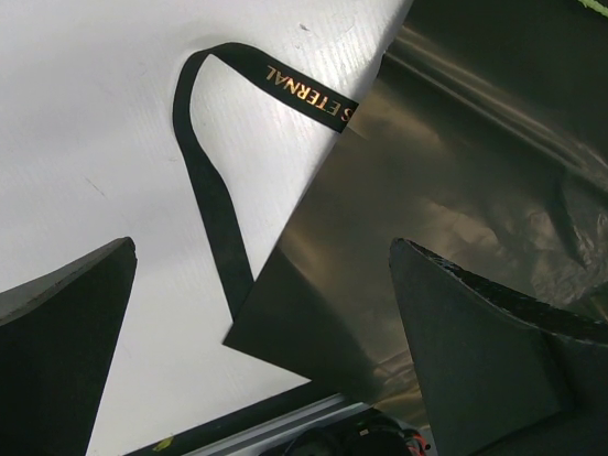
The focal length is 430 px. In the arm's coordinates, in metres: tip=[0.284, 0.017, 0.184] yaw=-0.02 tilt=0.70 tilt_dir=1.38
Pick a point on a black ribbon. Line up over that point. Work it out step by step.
Black ribbon: at (296, 89)
Spot straight below the gripper: (231, 175)
Gap right in the picture ≈ 0.047 m
Gap up in the picture ≈ 0.061 m
Picture right, in the arm's axes = (cos(yaw), sin(yaw)) = (cos(-0.02), sin(-0.02)) = (1.000, -0.020)
Picture up, in the arm's axes = (-sin(yaw), cos(yaw)) = (0.020, 1.000)
Move = gap right · picture right + gap up · picture up = 0.047 · (1.000, -0.020) + 0.061 · (0.020, 1.000) = (0.048, 0.060) m
New position = tip + move = (0.284, 0.017) + (0.048, 0.060) = (0.332, 0.077) m
Distance to move = √(0.048² + 0.060²) = 0.077 m
Lined up already (within 0.02 m)? 0.077 ≥ 0.02, so no
